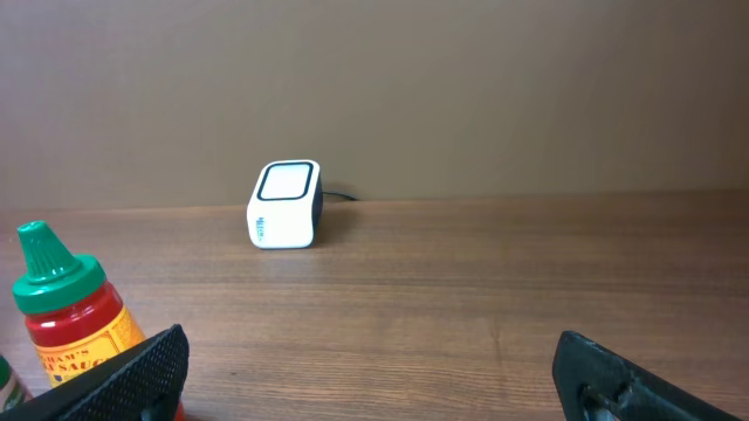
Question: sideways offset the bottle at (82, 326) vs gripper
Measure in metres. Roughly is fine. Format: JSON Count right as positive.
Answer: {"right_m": -0.16}

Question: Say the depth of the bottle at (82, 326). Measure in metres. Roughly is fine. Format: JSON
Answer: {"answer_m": 0.20}

